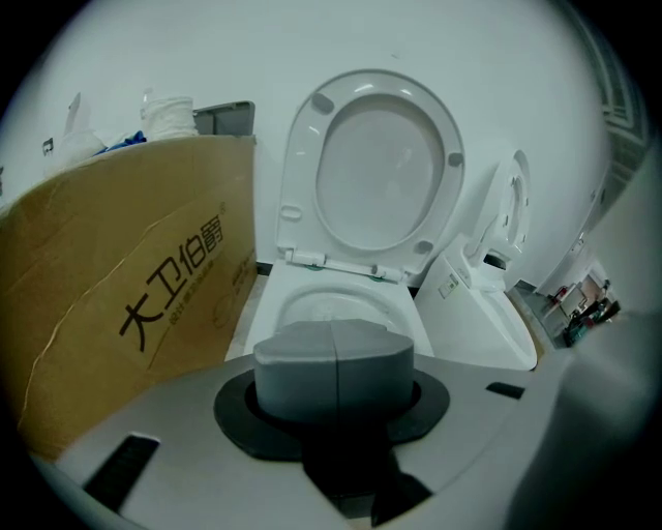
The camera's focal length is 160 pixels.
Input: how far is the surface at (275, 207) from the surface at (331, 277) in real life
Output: Around 15.9 inches, point to point.
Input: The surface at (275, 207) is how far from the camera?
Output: Somewhere near 22.9 inches.
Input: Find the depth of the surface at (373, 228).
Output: 12.4 inches from the camera.
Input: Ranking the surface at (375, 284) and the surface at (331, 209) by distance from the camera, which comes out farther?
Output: The surface at (375, 284) is further.
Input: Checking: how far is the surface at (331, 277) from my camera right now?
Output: I'd say 14.5 inches.
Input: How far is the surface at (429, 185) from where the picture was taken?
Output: The surface at (429, 185) sits about 10.5 inches away.
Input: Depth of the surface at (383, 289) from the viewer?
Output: Roughly 14.9 inches.
